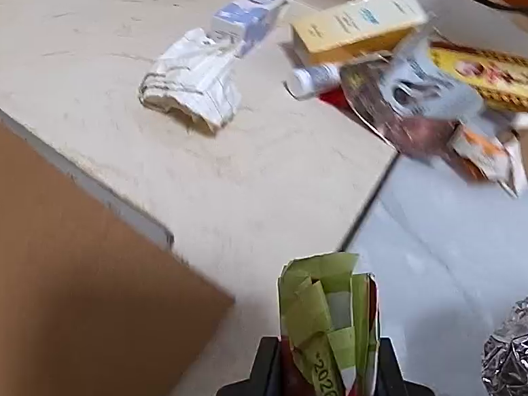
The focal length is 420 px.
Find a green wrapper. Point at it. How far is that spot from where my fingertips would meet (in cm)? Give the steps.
Where the fingertips would meet: at (316, 351), depth ≈ 13.1 cm
Green wrapper: at (331, 364), depth ≈ 10.2 cm
Forward = object depth − fingertip depth = 10.2 − 13.1 = -2.9 cm
Right of the fingertips ≈ 0.4 cm
Down from the fingertips ≈ -0.4 cm
Total distance = √(forward² + right² + down²) = √((-2.9)² + 0.4² + (-0.4)²) = 3.0 cm
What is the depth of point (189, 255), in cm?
23.0
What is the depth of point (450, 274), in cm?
28.3
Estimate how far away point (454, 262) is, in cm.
29.1
